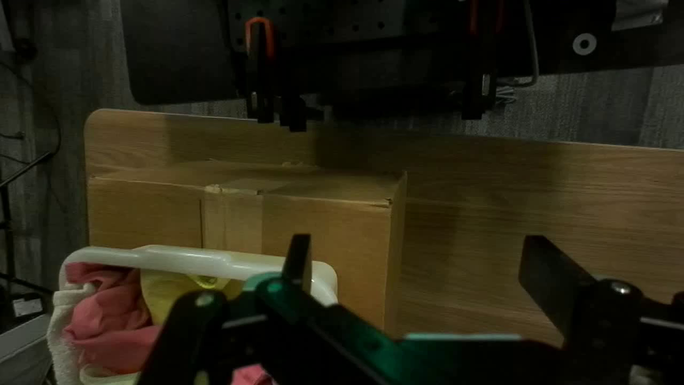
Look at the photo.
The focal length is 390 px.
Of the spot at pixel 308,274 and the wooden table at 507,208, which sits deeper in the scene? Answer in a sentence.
Of the spot at pixel 308,274 and the wooden table at 507,208, the one with the larger depth is the wooden table at 507,208.

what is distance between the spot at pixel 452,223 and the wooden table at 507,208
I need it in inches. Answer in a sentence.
A string stretched from the spot at pixel 452,223 to the wooden table at 507,208 would measure 3.4 inches.

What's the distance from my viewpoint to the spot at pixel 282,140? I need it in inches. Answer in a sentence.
The distance from the camera to the spot at pixel 282,140 is 26.6 inches.

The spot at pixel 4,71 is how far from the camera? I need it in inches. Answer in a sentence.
The range from the camera to the spot at pixel 4,71 is 68.6 inches.

